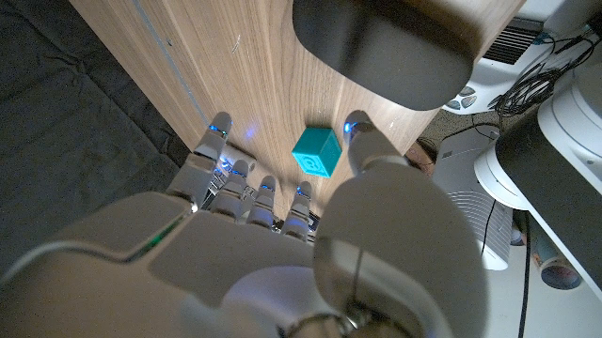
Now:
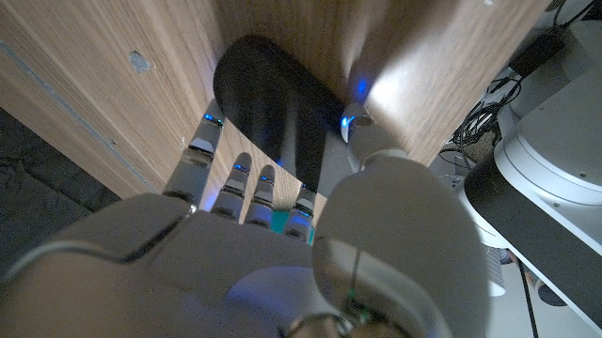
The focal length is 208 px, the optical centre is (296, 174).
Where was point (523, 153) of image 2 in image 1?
[571, 106]
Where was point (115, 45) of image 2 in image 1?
out of view
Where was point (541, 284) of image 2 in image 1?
[546, 267]
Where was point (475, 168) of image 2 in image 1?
[514, 127]
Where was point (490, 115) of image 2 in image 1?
[546, 82]
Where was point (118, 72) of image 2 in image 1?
out of view
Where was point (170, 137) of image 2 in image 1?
[228, 36]
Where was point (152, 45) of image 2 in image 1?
out of view
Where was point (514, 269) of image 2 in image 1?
[523, 252]
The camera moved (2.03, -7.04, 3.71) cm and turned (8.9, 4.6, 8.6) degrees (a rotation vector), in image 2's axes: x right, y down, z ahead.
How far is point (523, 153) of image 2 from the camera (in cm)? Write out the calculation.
In image 1: (571, 106)
Lens distortion: small, but non-square pixels can throw off triangulation
Depth ≈ 32.5 cm
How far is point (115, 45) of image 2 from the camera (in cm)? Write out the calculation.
In image 1: out of view, so can't triangulate
Depth ≈ 18.4 cm
